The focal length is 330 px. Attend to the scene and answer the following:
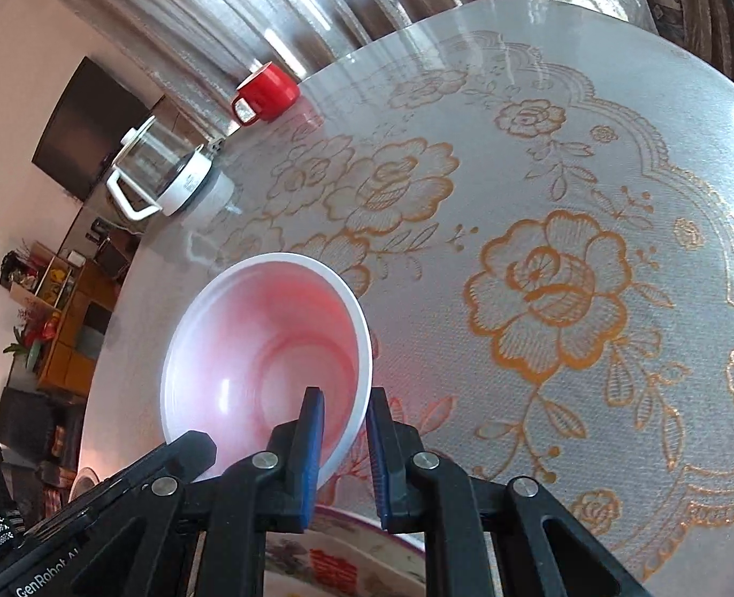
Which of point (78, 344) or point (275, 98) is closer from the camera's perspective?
point (275, 98)

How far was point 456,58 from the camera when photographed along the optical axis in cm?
30.1

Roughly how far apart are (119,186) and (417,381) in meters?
0.605

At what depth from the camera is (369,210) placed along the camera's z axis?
23.4 cm

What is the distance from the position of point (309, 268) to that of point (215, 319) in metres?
0.067

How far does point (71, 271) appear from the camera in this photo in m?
2.093

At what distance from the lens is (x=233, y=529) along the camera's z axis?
0.050 metres

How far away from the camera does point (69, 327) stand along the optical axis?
1.854 m

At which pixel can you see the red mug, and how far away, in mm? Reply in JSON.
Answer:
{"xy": [267, 90], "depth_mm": 450}

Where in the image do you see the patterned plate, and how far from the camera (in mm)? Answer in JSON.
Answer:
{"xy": [329, 577], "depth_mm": 87}

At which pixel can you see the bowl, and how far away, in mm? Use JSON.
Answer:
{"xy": [266, 353], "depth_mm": 179}

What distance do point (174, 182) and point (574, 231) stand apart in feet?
1.848

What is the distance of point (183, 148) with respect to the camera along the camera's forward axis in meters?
0.479

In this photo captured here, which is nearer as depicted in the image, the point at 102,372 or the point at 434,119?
the point at 434,119

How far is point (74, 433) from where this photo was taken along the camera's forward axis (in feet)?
5.107

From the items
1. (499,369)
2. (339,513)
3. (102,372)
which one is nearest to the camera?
(339,513)

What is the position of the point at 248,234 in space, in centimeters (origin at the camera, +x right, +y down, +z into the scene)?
(-12.0, -6.6, 31.5)

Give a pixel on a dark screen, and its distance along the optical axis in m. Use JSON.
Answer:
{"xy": [83, 149], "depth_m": 1.382}

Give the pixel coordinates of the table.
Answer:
(618, 176)

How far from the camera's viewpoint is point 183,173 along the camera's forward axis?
0.470 metres

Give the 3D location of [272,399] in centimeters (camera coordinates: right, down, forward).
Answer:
(-5.2, 5.6, 17.1)

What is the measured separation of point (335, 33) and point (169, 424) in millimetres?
1690
